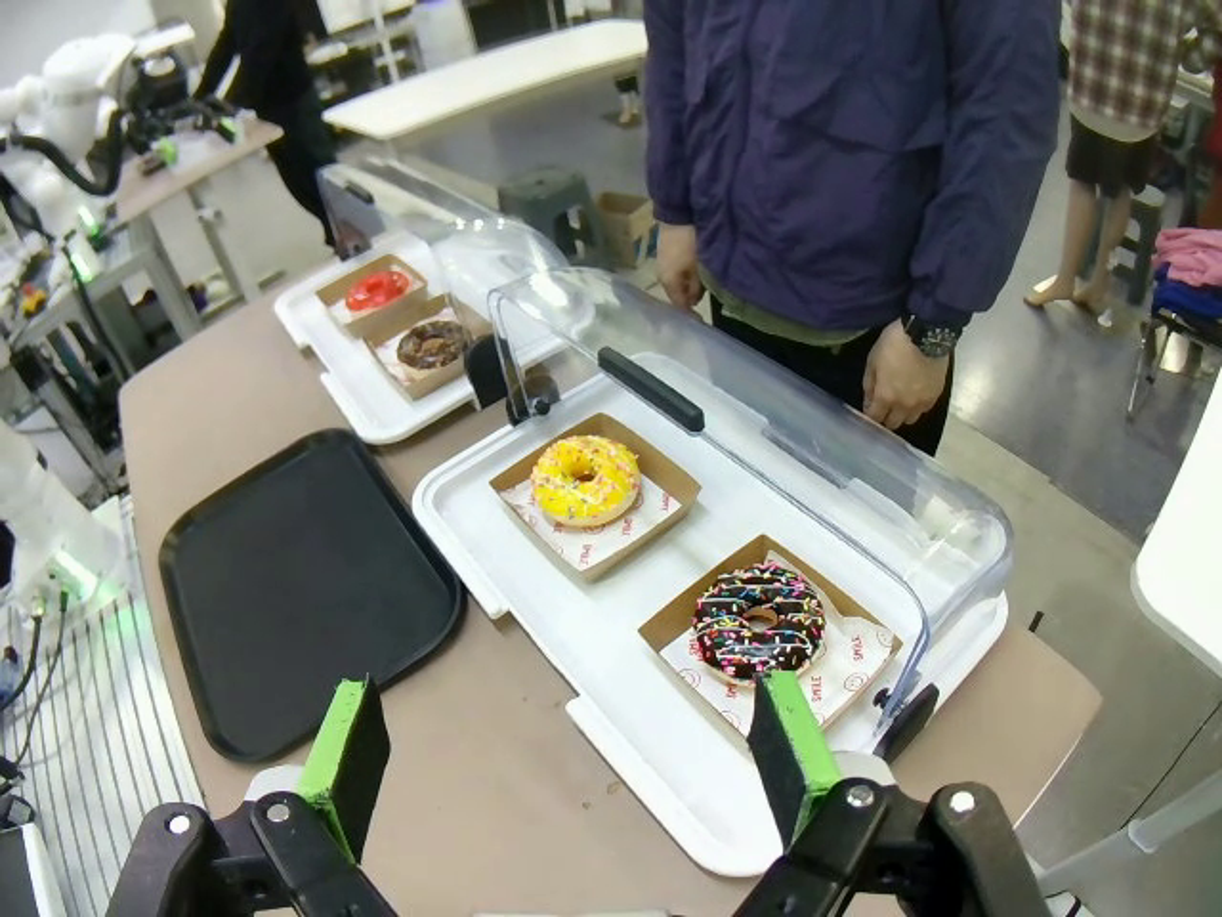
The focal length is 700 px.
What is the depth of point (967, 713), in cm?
40.0
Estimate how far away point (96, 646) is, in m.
0.685
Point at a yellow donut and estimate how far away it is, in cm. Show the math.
Pixel: (587, 476)
Edge pixels: (531, 481), (640, 481)
Apparent span = 640 - 531 = 109 px
Physical span ≈ 8.7 cm
Distance from the camera = focal length · physical span / apparent span = 700 · 8.7 / 109 = 55.9 cm
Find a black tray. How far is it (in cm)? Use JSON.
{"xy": [302, 577], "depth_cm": 59.3}
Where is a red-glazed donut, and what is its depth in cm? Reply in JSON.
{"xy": [379, 287], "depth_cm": 88.6}
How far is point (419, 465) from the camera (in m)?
0.673
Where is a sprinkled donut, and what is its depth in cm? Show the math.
Pixel: (757, 621)
Edge pixels: (695, 634), (822, 608)
Apparent span = √((822 - 695)² + (634 - 608)²) = 130 px
Physical span ≈ 8.9 cm
Distance from the camera = focal length · physical span / apparent span = 700 · 8.9 / 130 = 47.9 cm
